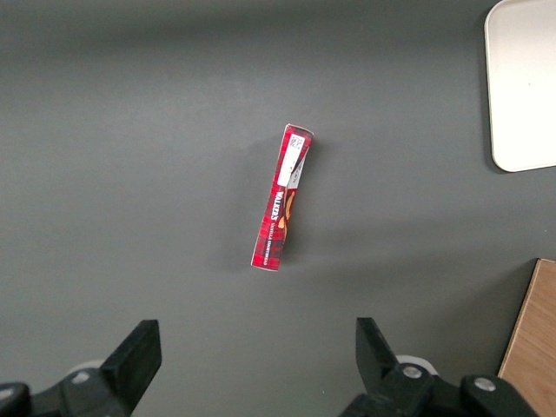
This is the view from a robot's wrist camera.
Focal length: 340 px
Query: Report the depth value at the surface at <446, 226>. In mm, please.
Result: 582
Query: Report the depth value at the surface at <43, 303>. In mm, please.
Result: 634
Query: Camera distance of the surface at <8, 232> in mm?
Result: 613
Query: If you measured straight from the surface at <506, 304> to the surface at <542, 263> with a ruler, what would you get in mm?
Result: 92
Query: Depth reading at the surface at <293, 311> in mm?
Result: 618
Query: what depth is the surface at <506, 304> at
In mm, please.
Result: 601
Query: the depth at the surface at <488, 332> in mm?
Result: 610
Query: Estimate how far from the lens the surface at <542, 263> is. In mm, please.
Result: 574
